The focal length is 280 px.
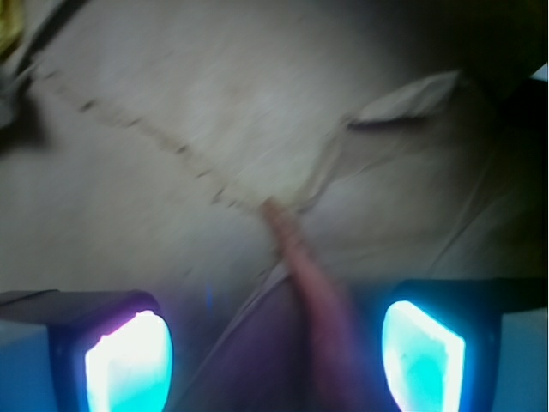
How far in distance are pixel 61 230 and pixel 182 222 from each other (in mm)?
41

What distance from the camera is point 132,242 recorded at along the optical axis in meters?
0.09

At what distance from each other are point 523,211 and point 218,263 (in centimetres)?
9.9

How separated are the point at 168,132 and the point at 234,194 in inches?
1.15

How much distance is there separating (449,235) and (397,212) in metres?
0.02

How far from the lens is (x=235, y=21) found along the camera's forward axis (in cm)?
8.8

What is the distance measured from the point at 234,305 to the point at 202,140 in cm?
5.6

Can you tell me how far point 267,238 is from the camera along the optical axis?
9.5 centimetres

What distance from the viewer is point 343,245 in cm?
9.3

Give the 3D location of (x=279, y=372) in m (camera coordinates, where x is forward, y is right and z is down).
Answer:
(0.094, 0.006, 0.055)

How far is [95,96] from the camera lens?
0.292 ft

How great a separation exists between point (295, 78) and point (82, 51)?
0.07 meters

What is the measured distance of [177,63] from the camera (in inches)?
3.51

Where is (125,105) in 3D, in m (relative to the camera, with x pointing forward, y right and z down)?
(0.090, -0.044, -0.034)

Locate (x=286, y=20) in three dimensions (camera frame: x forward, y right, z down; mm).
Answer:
(88, 8, -61)

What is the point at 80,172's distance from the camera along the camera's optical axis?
0.09 meters

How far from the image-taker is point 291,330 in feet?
0.30

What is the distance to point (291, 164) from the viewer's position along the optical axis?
3.66 inches
